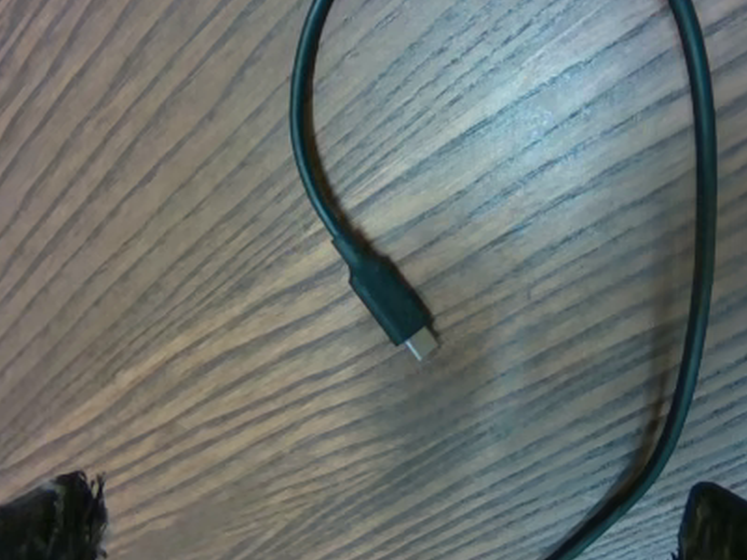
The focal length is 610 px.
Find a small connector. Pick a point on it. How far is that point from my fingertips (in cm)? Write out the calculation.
Where the fingertips would meet: at (398, 510), depth ≈ 9.5 cm
Small connector: at (390, 298), depth ≈ 16.9 cm
Forward = object depth - fingertip depth = 16.9 - 9.5 = 7.4 cm
Right of the fingertips ≈ -0.2 cm
Down from the fingertips ≈ -3.2 cm
Total distance = sqrt(forward^2 + right^2 + down^2) = sqrt(7.4^2 + (-0.2)^2 + (-3.2)^2) = 8.1 cm
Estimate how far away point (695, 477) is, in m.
0.155
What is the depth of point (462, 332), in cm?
16.8
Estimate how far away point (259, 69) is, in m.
0.171
